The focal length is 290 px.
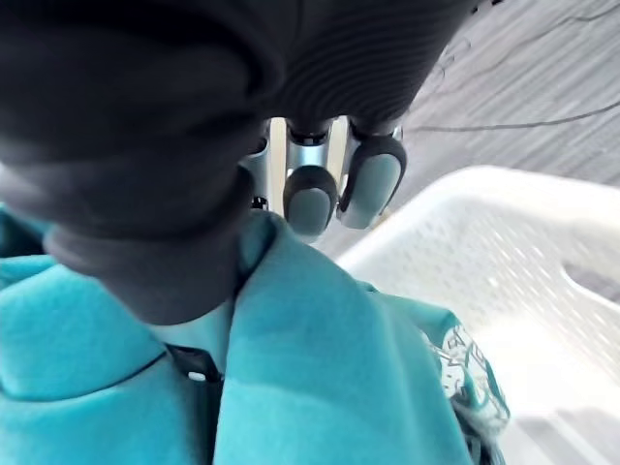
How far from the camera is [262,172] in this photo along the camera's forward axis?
0.103 meters

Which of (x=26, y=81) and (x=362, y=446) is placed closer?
(x=26, y=81)

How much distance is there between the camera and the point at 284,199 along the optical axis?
0.354 ft

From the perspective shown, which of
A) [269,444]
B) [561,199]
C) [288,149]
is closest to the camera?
[269,444]

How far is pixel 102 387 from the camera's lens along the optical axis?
0.231ft

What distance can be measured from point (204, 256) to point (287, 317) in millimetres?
26

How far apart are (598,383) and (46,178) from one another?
10.23 inches

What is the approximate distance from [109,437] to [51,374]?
2.0cm

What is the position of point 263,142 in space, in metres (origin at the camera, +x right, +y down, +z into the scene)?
(-0.013, -0.034, 0.098)

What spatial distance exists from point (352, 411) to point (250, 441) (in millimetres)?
24

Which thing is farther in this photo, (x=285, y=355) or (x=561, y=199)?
(x=561, y=199)

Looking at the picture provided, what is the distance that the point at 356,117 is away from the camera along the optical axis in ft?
0.255

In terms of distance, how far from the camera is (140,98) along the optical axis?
0.040m

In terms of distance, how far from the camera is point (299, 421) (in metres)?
0.065

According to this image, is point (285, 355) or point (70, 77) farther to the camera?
point (285, 355)

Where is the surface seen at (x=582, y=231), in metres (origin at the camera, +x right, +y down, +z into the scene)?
(0.144, -0.007, 0.148)

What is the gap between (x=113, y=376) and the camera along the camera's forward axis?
7.2 centimetres

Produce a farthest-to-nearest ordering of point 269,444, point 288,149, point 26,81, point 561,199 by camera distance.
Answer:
1. point 561,199
2. point 288,149
3. point 269,444
4. point 26,81

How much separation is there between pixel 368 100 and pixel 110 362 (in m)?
0.089

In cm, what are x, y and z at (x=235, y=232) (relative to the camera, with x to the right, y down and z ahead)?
(-1.5, -0.3, 6.8)

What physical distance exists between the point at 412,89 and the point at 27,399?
0.386 ft

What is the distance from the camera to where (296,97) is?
6.4 centimetres

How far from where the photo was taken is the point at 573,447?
6.31 inches
